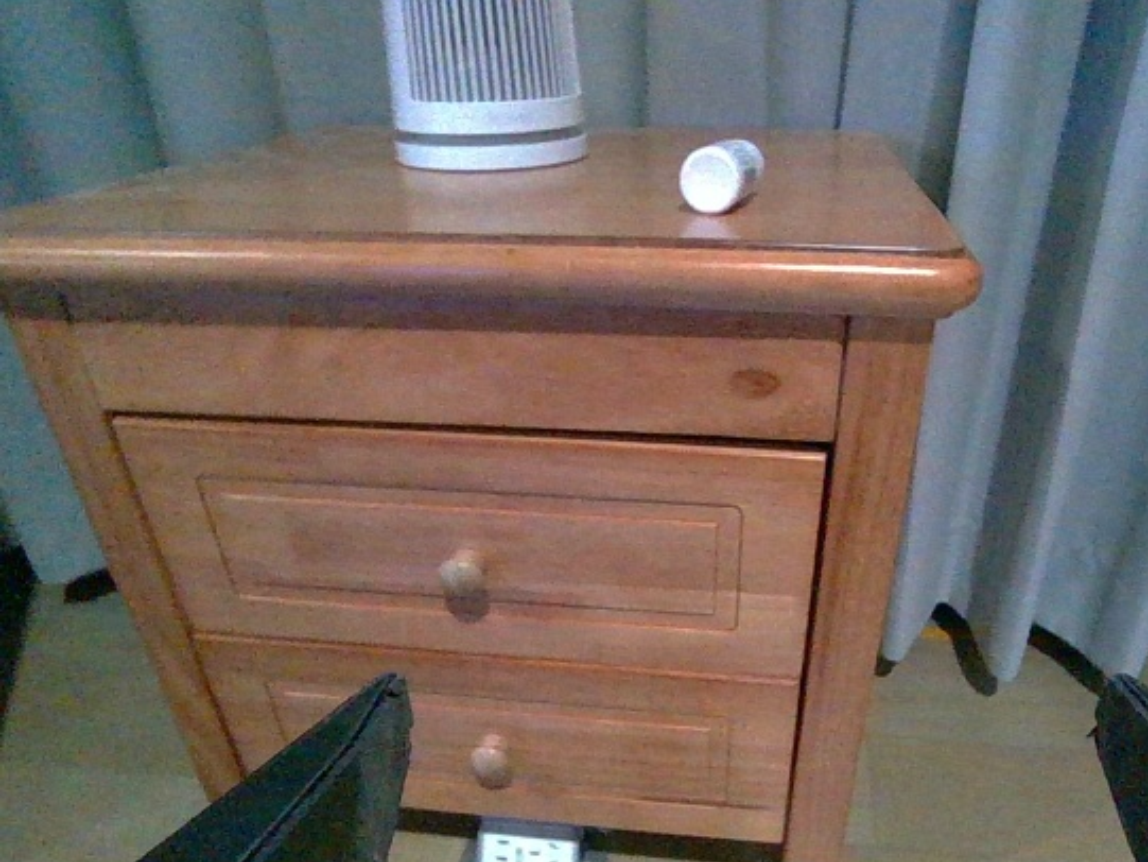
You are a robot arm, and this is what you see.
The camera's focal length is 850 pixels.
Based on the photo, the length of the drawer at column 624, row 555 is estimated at 0.368 m.
